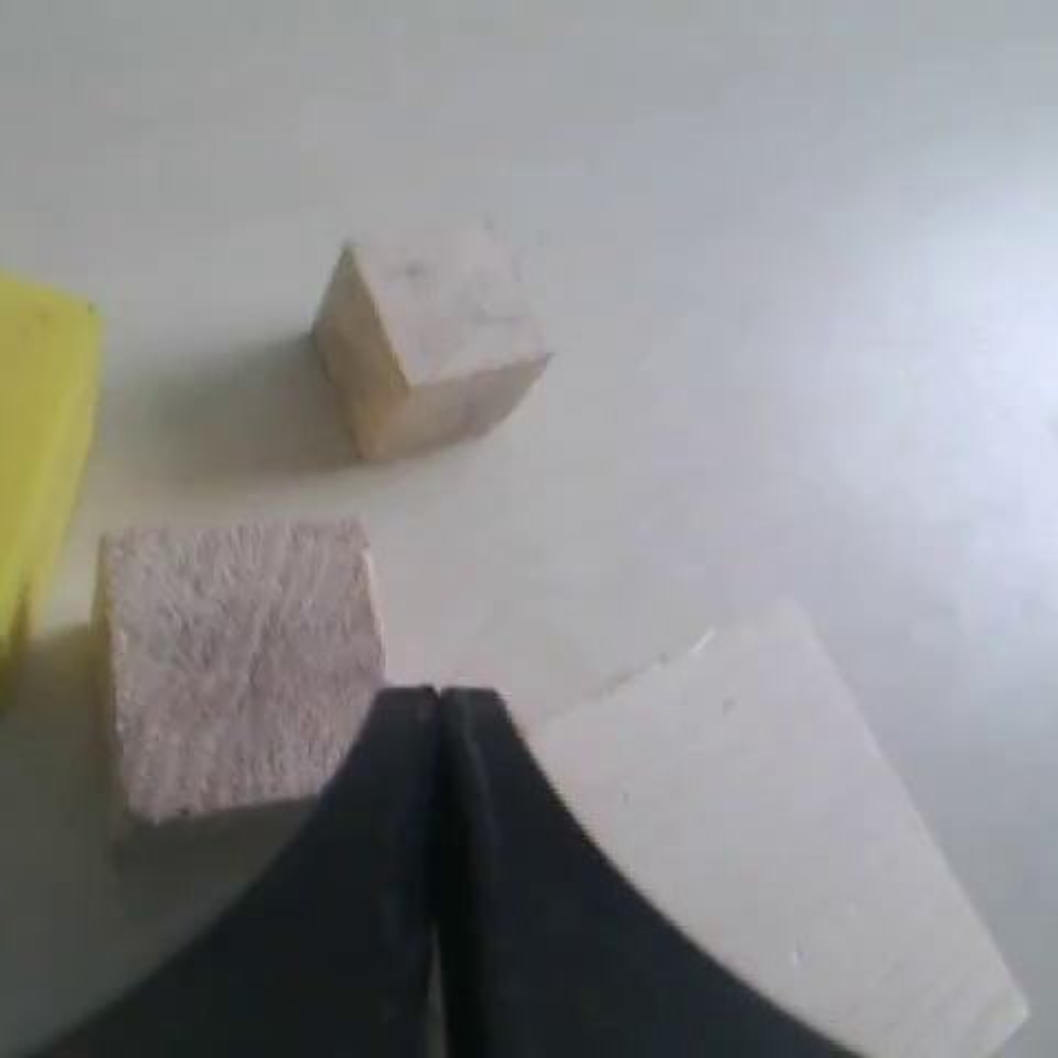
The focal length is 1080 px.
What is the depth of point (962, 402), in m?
0.35
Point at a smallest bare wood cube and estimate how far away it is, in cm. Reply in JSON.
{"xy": [428, 340], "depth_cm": 24.1}
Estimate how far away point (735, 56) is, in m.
0.37
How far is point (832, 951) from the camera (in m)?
0.18
